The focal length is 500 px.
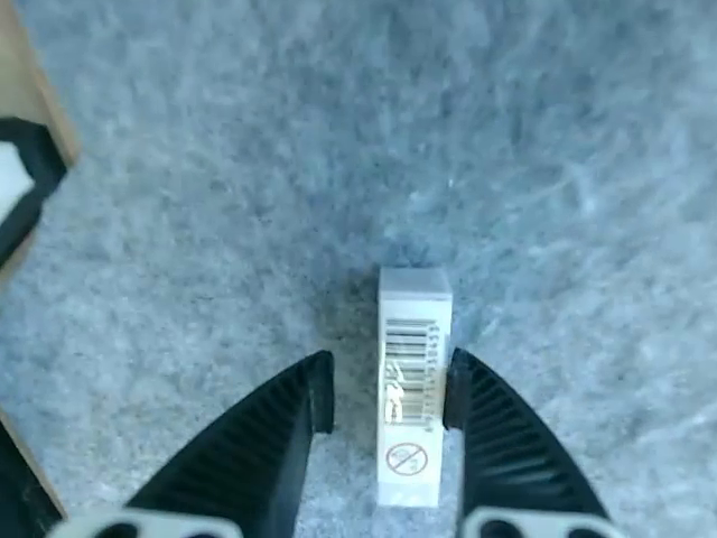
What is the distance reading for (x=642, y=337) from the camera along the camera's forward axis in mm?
135

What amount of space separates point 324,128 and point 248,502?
0.077 m

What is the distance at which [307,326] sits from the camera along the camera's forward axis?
13.2 cm

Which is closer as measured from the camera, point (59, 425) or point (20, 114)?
point (20, 114)

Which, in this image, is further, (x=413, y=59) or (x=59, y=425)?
(x=59, y=425)

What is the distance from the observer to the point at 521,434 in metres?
0.097

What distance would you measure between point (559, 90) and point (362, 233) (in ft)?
0.179

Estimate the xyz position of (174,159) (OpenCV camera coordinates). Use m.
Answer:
(-0.046, -0.025, 0.116)

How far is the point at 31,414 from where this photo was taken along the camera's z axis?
141 millimetres

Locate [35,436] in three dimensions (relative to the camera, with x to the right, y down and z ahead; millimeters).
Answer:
(-96, 48, 144)

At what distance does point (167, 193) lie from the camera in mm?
119

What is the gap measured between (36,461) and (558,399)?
5.95 inches

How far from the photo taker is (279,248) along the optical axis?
0.124 metres

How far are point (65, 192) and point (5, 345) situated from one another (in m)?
0.047

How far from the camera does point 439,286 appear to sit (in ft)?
0.389

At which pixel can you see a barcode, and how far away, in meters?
[413, 382], 0.123 meters

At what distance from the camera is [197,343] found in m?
0.134

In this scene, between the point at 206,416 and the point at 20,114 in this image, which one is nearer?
the point at 20,114
